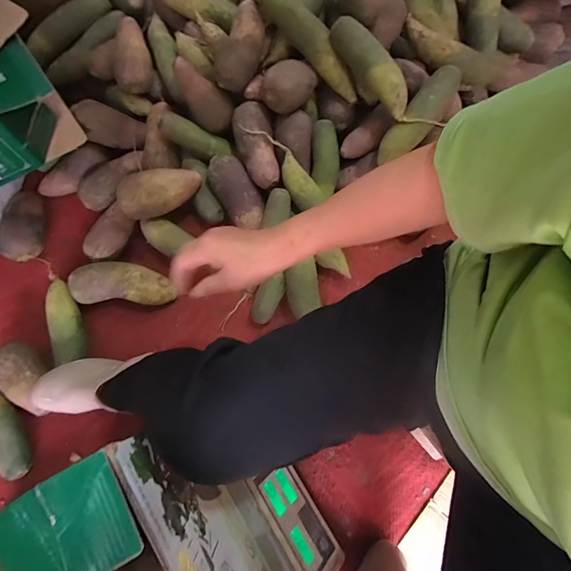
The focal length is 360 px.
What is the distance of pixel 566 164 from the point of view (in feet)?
0.577

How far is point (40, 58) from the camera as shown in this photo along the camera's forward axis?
2.428 feet

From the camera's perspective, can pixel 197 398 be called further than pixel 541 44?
No

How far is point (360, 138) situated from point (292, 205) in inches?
7.14

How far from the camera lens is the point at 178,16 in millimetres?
747

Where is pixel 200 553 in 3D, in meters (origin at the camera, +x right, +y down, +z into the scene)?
(-0.089, 0.279, 0.372)

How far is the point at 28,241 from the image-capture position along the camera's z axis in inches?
27.11

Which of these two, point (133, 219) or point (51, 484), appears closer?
point (51, 484)

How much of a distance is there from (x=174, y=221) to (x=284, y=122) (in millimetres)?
300

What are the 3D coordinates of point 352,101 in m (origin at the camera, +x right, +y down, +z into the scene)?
(0.129, -0.357, 0.691)

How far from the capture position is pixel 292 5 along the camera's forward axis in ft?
2.014

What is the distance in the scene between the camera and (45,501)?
311 millimetres

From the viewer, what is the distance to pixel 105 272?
677 millimetres

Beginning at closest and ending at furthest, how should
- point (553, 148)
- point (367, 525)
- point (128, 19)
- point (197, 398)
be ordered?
point (553, 148)
point (197, 398)
point (367, 525)
point (128, 19)

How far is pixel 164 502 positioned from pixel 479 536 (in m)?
0.377

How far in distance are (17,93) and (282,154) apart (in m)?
0.427

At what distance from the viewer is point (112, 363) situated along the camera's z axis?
2.118 feet

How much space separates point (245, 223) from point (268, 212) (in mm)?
53

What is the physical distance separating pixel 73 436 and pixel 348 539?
53.6cm

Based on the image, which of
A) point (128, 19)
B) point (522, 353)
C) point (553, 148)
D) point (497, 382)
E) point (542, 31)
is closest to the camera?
point (553, 148)

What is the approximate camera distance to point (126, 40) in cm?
70.9

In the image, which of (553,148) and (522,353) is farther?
(522,353)

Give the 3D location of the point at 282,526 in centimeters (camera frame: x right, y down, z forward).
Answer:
(-0.5, 38.9, 57.7)
